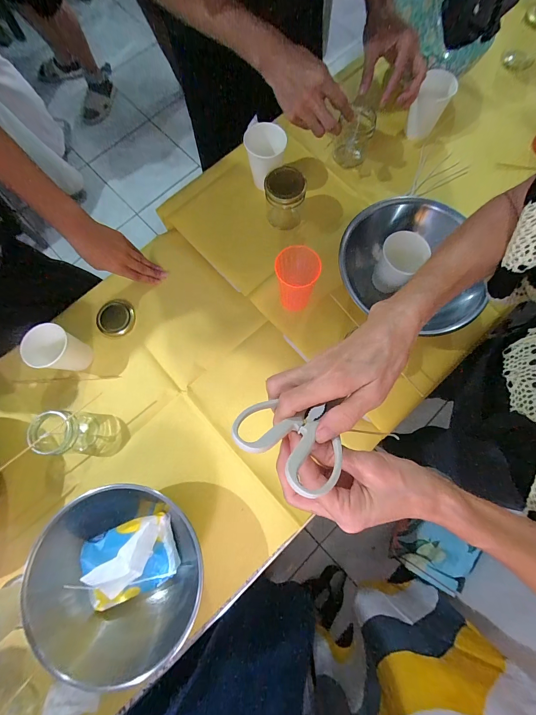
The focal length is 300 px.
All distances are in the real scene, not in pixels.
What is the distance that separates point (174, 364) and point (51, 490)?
0.967 feet

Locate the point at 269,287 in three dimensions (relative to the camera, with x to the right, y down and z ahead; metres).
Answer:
(0.005, -0.127, 0.540)

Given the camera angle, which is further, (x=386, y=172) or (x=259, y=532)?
(x=386, y=172)

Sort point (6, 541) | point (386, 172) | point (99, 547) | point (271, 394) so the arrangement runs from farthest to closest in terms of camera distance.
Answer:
point (386, 172), point (6, 541), point (99, 547), point (271, 394)

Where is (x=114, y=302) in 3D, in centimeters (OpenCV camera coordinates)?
(-29.5, -10.6, 59.5)

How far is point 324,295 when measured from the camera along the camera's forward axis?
541mm

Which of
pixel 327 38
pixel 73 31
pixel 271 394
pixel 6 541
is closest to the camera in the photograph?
pixel 271 394

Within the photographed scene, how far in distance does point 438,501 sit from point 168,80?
2.223 m

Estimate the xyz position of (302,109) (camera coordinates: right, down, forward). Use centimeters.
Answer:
(5.6, -38.9, 46.6)

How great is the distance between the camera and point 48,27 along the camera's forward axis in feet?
3.766

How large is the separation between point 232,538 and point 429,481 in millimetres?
375

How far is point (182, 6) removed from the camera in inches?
17.53

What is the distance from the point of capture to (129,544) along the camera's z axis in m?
0.427

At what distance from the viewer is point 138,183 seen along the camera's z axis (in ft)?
4.471

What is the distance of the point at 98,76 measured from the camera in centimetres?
133.8

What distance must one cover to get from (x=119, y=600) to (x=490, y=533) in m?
0.489

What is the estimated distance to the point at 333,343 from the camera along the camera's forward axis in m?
0.524

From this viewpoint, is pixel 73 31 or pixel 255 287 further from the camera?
pixel 73 31

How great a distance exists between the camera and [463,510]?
0.740 ft

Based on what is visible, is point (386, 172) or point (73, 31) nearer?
point (386, 172)

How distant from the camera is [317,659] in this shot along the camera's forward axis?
75.9 centimetres

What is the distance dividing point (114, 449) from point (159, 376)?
0.477 feet

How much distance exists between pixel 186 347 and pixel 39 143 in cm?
118.8
